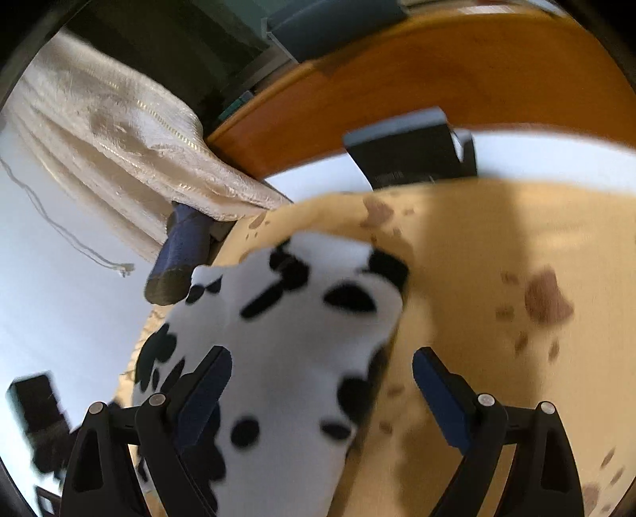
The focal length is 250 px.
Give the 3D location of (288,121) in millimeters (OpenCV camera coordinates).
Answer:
(-36, -170, 238)

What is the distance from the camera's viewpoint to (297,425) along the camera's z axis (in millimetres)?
112

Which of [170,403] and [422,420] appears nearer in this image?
[170,403]

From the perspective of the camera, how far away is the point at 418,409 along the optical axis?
0.430 feet

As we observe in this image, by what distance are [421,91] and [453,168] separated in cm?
7.3

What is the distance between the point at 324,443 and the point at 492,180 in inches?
9.63

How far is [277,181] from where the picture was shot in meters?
0.367

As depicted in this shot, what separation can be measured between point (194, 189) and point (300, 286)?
1.039 ft

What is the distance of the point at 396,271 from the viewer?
0.554 feet

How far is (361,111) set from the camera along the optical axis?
0.190m

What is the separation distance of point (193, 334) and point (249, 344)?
0.070 meters

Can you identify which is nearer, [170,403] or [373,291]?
[170,403]

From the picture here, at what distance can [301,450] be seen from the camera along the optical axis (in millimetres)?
104

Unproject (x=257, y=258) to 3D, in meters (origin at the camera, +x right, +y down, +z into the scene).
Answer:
(-0.054, -0.012, 0.204)

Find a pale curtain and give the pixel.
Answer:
[119, 151]

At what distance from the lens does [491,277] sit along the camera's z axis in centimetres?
14.6

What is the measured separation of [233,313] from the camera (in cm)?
18.2

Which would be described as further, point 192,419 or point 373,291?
point 373,291
